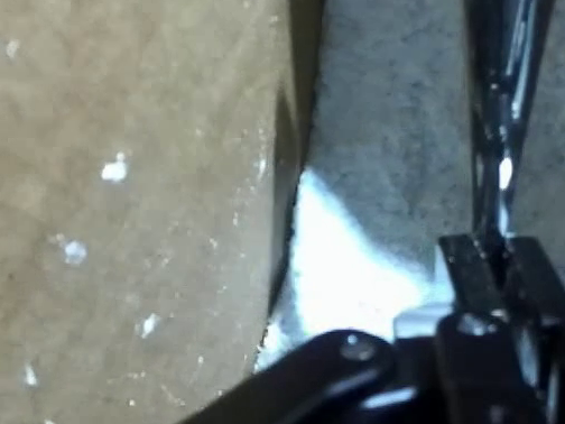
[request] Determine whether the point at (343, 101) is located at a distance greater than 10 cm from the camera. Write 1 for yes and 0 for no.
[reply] 1
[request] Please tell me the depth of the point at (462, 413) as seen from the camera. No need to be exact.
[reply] About 10 cm from the camera.
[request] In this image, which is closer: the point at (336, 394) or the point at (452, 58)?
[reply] That's the point at (336, 394).
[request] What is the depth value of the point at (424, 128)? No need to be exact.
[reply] Approximately 21 cm.
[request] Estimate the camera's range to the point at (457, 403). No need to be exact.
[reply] 10 cm.
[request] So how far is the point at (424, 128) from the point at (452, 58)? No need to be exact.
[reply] It comes to 2 cm.
